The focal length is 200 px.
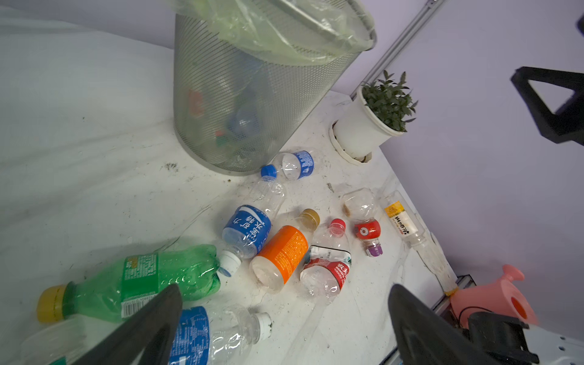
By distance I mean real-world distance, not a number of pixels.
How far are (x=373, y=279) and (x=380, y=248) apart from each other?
0.06m

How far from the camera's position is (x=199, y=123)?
1.030ft

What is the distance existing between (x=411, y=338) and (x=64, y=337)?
0.29 m

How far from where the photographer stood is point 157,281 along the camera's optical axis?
0.22m

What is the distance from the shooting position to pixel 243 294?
308mm

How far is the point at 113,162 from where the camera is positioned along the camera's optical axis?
1.015 ft

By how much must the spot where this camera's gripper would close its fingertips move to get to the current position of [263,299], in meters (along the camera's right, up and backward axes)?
(-0.035, -0.123, -0.225)

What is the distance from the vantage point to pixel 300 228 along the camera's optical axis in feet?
1.20

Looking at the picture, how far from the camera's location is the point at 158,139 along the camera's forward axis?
36.4 centimetres

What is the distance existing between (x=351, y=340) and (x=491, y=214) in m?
0.56

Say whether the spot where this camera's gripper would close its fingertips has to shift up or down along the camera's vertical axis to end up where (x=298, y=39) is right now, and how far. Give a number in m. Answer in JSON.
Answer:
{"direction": "up", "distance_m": 0.170}

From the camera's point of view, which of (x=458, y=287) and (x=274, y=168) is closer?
(x=274, y=168)

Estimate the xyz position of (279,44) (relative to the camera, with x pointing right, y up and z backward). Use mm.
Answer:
(-6, 115, -187)

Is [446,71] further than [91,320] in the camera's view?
Yes

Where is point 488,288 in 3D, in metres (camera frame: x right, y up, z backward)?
(0.478, -0.242, -0.485)

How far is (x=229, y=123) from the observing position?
29.4 centimetres

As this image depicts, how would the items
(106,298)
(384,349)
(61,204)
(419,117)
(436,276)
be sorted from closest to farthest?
1. (106,298)
2. (61,204)
3. (384,349)
4. (436,276)
5. (419,117)

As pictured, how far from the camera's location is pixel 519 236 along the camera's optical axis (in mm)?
553

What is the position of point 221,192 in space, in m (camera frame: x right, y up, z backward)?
(-0.118, -0.022, -0.373)

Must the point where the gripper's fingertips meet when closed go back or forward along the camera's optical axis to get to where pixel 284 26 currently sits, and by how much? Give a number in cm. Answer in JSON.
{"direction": "forward", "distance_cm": 8.4}

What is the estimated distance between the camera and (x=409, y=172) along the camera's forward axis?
76.5cm

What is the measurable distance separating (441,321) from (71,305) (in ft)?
0.99

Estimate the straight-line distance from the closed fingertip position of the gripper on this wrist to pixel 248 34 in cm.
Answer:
19.4

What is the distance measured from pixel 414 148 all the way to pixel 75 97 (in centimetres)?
90.8

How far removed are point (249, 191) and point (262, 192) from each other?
2.60 inches

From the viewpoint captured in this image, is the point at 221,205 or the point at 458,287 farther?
the point at 458,287

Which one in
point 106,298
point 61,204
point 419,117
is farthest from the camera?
point 419,117
